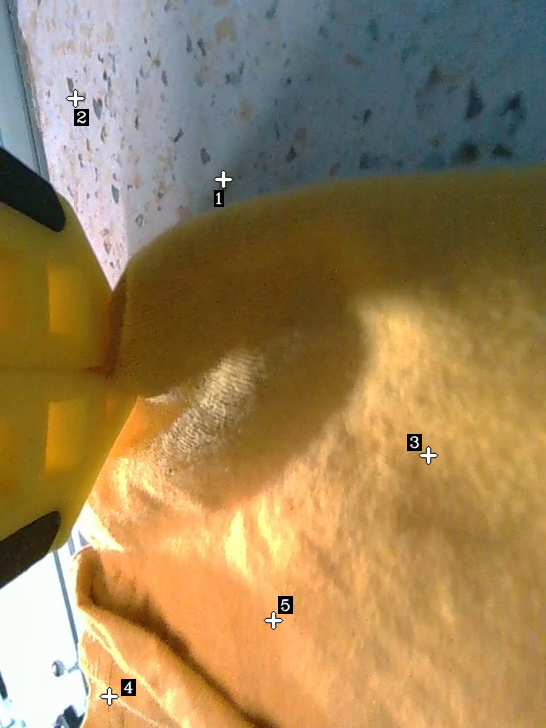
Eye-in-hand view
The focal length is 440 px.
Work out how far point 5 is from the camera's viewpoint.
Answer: about 7.8 centimeters
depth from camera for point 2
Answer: about 9.3 centimeters
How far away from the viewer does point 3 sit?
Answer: about 5.2 centimeters
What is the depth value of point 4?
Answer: about 13.6 centimeters
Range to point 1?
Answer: about 6.7 centimeters
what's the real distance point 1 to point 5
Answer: about 7.5 centimeters
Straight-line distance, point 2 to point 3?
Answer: about 10.0 centimeters
